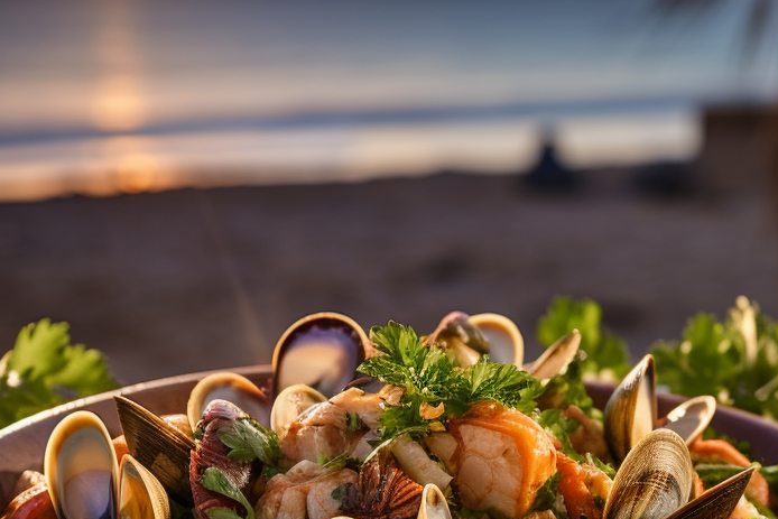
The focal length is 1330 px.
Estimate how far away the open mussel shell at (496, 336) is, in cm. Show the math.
Edge pixels: (489, 312), (518, 367)
Real span: about 2.5 cm
Span in pixels = sqrt((518 - 489)^2 + (367 - 312)^2) = 62 px
Distance = focal length * real span / span in pixels = 1330 * 2.5 / 62 = 53.6 cm
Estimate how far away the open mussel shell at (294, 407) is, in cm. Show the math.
Edge pixels: (271, 427), (315, 389)
Real span: about 2.1 cm
Span in pixels = sqrt((315 - 271)^2 + (427 - 389)^2) = 58 px
Distance = focal length * real span / span in pixels = 1330 * 2.1 / 58 = 48.2 cm
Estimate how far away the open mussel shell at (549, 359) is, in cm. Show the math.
Edge pixels: (528, 373), (579, 331)
Real span: about 2.5 cm
Span in pixels = sqrt((579 - 528)^2 + (373 - 331)^2) = 66 px
Distance = focal length * real span / span in pixels = 1330 * 2.5 / 66 = 50.4 cm
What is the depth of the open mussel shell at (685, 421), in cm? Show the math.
Edge pixels: (711, 396), (676, 433)
Real span: about 2.0 cm
Span in pixels = sqrt((711 - 676)^2 + (433 - 396)^2) = 51 px
Distance = focal length * real span / span in pixels = 1330 * 2.0 / 51 = 52.2 cm
